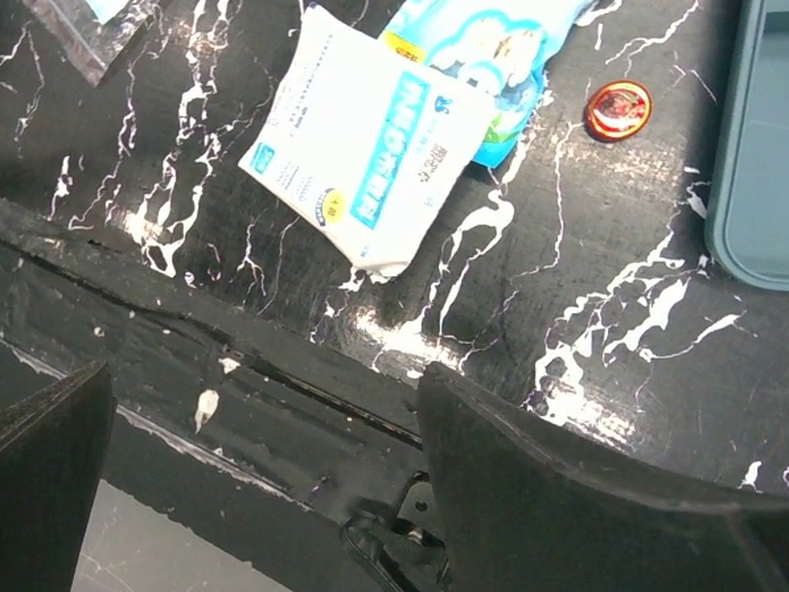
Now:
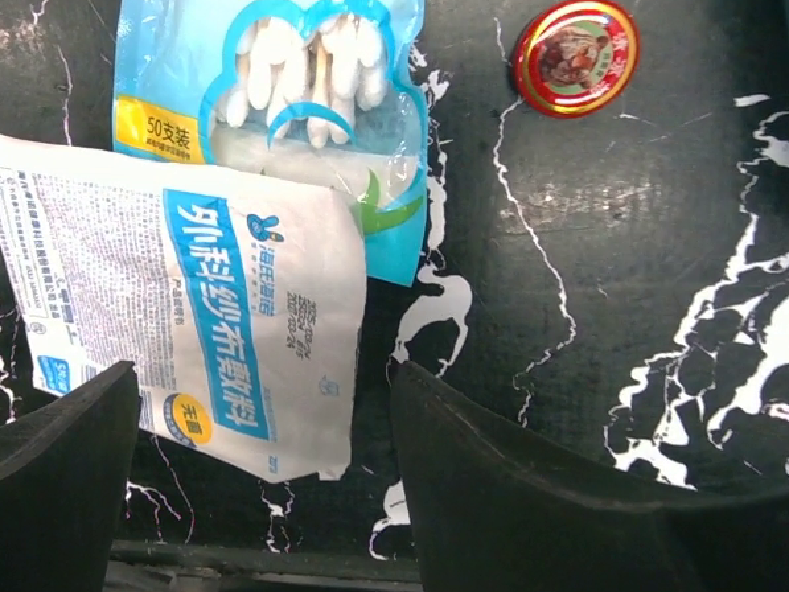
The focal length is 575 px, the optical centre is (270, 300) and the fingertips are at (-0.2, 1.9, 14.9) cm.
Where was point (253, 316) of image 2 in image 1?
[407, 153]
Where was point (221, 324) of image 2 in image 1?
[386, 153]
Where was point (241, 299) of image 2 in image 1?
[407, 141]
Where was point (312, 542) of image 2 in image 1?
[339, 342]
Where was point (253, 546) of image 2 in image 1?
[300, 332]
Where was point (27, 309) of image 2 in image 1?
[276, 109]
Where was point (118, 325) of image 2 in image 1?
[325, 137]
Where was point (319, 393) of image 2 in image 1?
[420, 205]
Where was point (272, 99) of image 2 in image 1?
[470, 60]
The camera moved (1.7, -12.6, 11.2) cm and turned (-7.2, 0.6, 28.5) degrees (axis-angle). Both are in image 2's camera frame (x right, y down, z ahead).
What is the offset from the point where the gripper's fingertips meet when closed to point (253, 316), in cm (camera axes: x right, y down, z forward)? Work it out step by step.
Same point in image 1: (407, 153)
Lens distortion: small
Without the rotation = (407, 153) rotated by (7.2, -0.6, -28.5) degrees = (298, 27)
Parallax in y = 27 - 316 = -289 px
Pixels from centre = 27 - 300 = -273 px
Depth = (focal length · move down - pixels from centre · move ahead) / parallax = (575 · (-12.6) - (-273) · 11.2) / (-289) = (-7245 - (-3057.6)) / (-289) = -4187.4 / (-289) = 14.5 cm
Right of the camera = (x - centre x) · depth / focal length = (253 - 270) · 14.5 / 575 = -0.4 cm
Down from the camera = (y - centre y) · depth / focal length = (316 - 300) · 14.5 / 575 = 0.4 cm
Offset = (right, down, depth) - fingertips = (-0.4, 0.4, 14.5) - (-0.2, 1.9, 14.9) = (-0.2, -1.5, -0.4) cm
Between the fingers? maybe
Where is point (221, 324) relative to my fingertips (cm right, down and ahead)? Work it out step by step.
Same point in image 1: (386, 153)
Lens distortion: small
Without the rotation = (386, 153) rotated by (7.2, -0.6, -28.5) degrees = (279, 38)
Parallax in y = 38 - 324 = -286 px
Pixels from centre = 38 - 300 = -262 px
Depth = (focal length · move down - pixels from centre · move ahead) / parallax = (575 · (-12.6) - (-262) · 11.2) / (-286) = (-7245 - (-2934.4)) / (-286) = -4310.6 / (-286) = 15.1 cm
Right of the camera = (x - centre x) · depth / focal length = (221 - 270) · 15.1 / 575 = -1.3 cm
Down from the camera = (y - centre y) · depth / focal length = (324 - 300) · 15.1 / 575 = 0.6 cm
Offset = (right, down, depth) - fingertips = (-1.3, 0.6, 15.1) - (-0.2, 1.9, 14.9) = (-1.1, -1.3, 0.2) cm
Between the fingers? maybe
